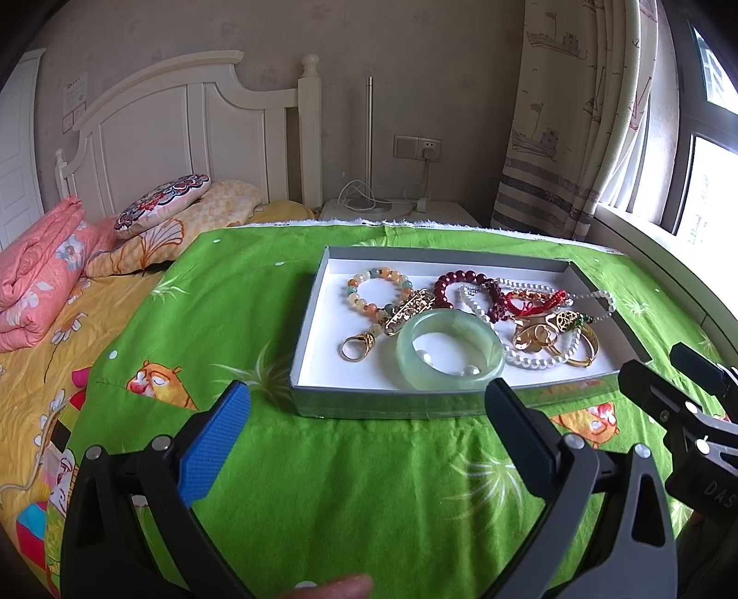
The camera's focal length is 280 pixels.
the spot at (235,261)-the spot at (567,155) closer to camera: the spot at (235,261)
which nearer the spot at (283,529) vs the spot at (417,234): the spot at (283,529)
range the spot at (591,264) to the spot at (149,283): 0.955 m
range delta the spot at (353,130) minus the spot at (149,283): 0.290 m
d(the spot at (235,261), the spot at (417,234)): 0.233 m
the spot at (591,264) depth (from camera): 0.352 m
point-to-point distance the spot at (567,155)–the spot at (353,130): 0.707 m
